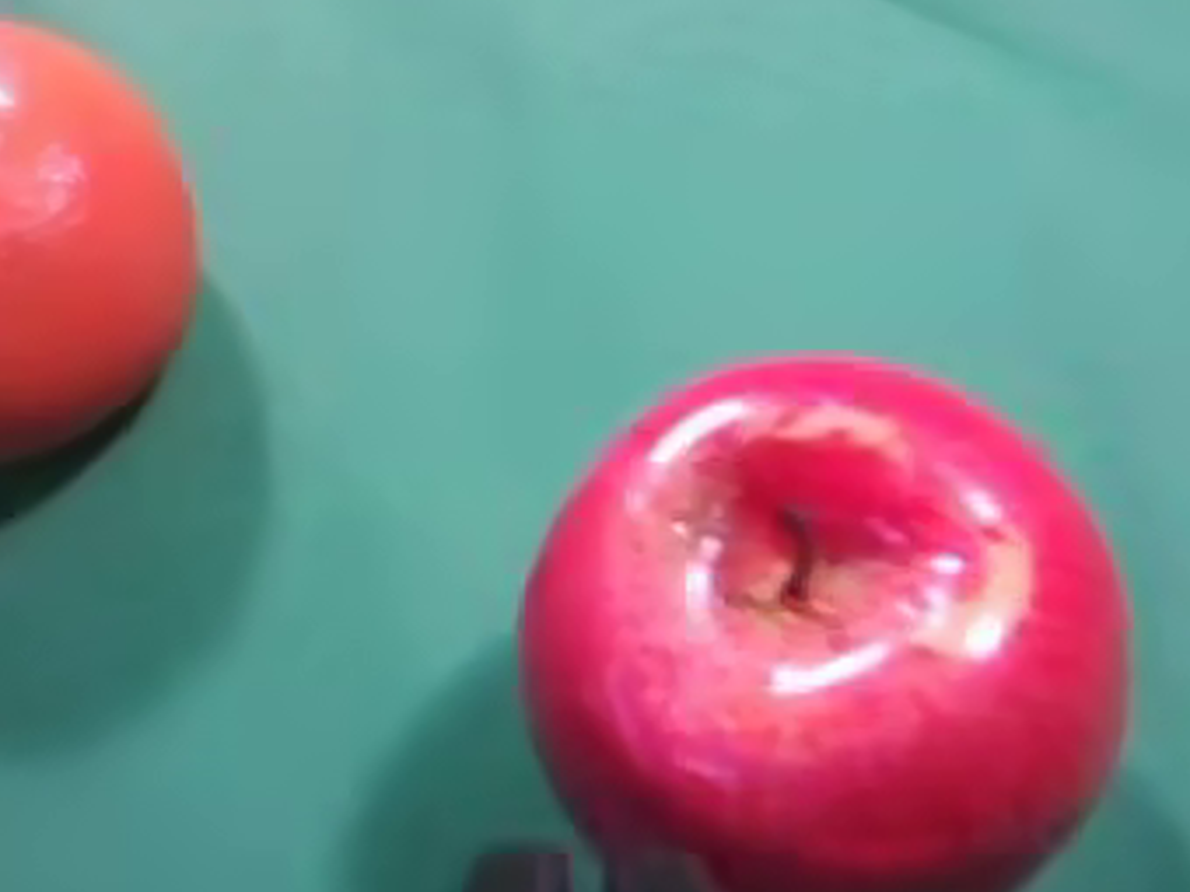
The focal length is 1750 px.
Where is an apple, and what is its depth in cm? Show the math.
Location: (827, 634)
Edges: (568, 498), (1101, 793)
Apparent size = sqrt((1101 - 568)^2 + (793 - 498)^2) = 609 px
Actual size: about 7.4 cm
Depth = focal length * actual size / apparent size = 1750 * 7.4 / 609 = 21.3 cm
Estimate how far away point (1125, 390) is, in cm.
28.8
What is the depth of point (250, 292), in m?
0.321
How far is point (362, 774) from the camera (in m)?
0.278
